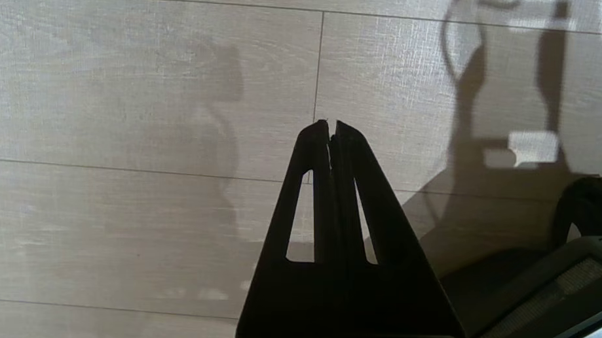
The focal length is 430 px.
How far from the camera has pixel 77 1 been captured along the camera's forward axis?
44.9 cm

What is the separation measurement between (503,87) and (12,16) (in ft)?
1.796

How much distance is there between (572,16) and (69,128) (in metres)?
0.575

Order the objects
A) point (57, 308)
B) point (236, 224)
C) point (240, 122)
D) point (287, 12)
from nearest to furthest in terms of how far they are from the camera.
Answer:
point (287, 12), point (240, 122), point (236, 224), point (57, 308)

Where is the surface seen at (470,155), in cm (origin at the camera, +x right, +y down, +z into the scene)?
(19.7, -1.7, 50.1)

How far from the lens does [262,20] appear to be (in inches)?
17.89

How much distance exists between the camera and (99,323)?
0.583m

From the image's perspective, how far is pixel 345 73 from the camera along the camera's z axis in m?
0.472

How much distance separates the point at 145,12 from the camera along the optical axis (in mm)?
452

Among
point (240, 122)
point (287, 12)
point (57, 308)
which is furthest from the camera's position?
point (57, 308)

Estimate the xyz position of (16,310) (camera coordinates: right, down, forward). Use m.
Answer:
(-0.390, 0.193, 0.579)

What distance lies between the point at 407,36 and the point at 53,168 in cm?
44.3

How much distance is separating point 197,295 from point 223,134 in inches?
8.80

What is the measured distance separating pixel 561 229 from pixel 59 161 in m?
0.599

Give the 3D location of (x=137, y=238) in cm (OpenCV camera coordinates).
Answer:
(-20.8, 8.7, 54.0)

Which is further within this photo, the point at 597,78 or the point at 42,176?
the point at 42,176

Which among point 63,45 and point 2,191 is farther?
point 2,191

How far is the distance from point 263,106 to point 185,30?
0.118 metres

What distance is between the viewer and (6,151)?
50.5 cm

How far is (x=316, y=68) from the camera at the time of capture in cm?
47.1

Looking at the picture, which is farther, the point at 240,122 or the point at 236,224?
the point at 236,224

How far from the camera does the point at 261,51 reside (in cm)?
46.5

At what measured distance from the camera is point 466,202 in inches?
20.49
